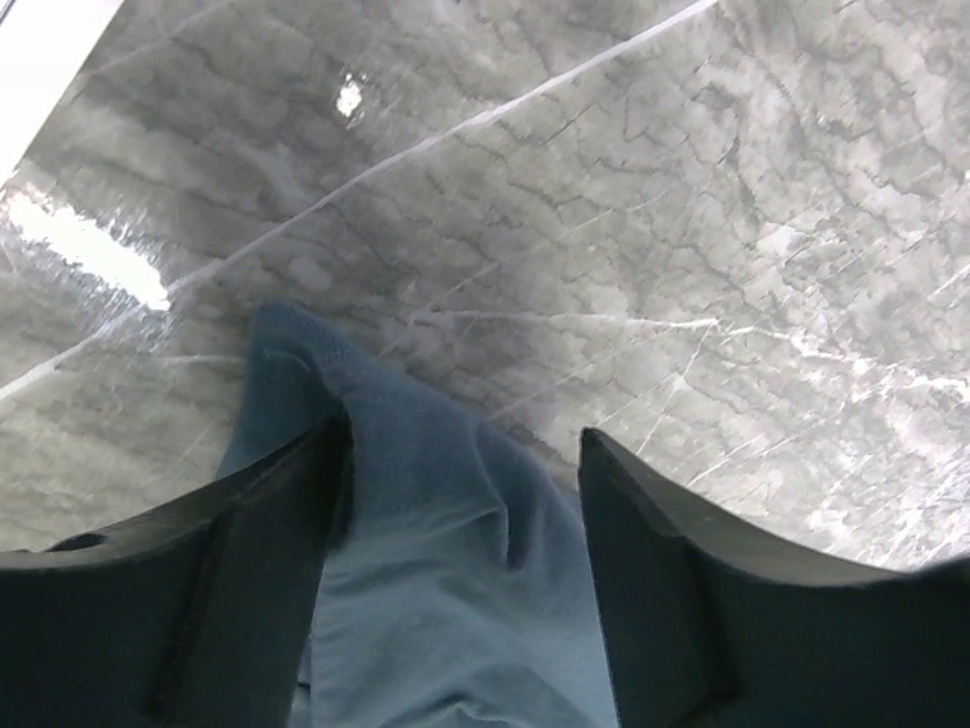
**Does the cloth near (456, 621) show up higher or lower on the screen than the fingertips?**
lower

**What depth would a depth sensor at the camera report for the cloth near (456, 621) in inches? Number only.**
7

